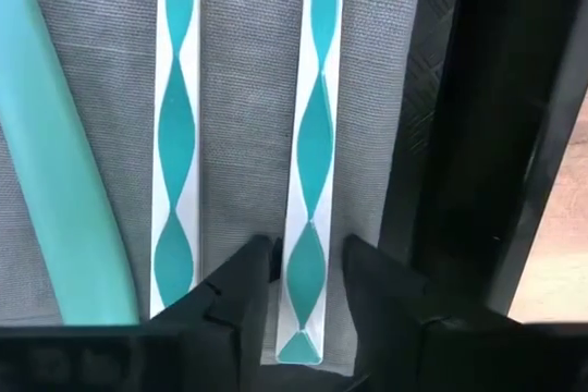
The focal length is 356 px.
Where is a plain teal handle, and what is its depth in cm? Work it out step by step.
Location: (43, 163)
Edges: (15, 173), (91, 148)
Apparent size = √((91 − 15)² + (173 − 148)²) = 80 px
Actual size ≈ 2.0 cm
Depth = focal length × actual size / apparent size = 356 × 2.0 / 80 = 8.9 cm
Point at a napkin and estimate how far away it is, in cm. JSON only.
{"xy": [233, 130], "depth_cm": 8.8}
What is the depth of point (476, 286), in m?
0.099
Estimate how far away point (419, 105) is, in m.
0.092
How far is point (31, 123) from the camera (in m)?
0.081
